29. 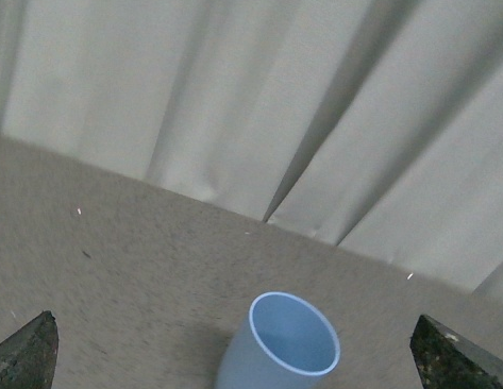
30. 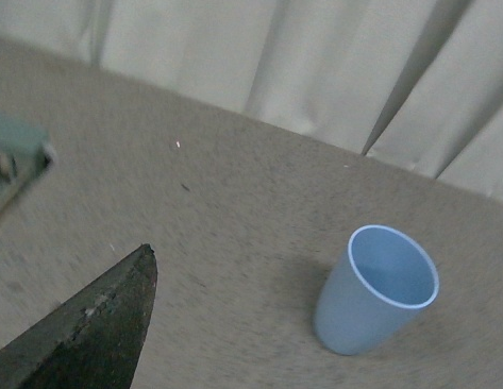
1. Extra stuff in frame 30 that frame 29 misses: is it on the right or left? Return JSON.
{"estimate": "left"}
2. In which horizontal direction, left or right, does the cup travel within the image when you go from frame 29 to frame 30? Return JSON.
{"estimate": "right"}
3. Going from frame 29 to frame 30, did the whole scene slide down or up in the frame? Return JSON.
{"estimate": "up"}
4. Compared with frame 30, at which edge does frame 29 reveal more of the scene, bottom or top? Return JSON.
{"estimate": "top"}
